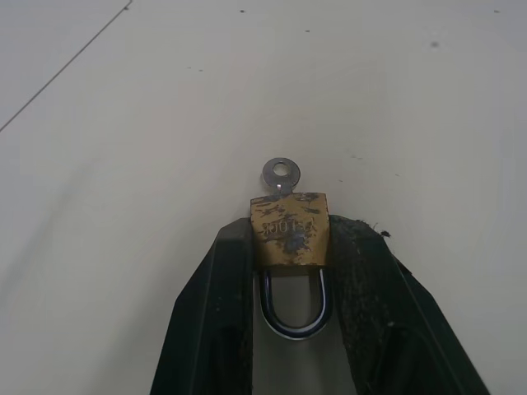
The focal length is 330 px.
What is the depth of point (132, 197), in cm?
11.1
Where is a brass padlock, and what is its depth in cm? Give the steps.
Pixel: (288, 229)
Opposite edges: (285, 158), (298, 339)
Span in the image = √((298 - 285)² + (339 - 158)²) = 181 px
True span ≈ 5.3 cm
Depth = focal length · true span / span in the image = 330 · 5.3 / 181 = 9.7 cm
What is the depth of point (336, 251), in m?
0.08
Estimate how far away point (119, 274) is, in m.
0.10
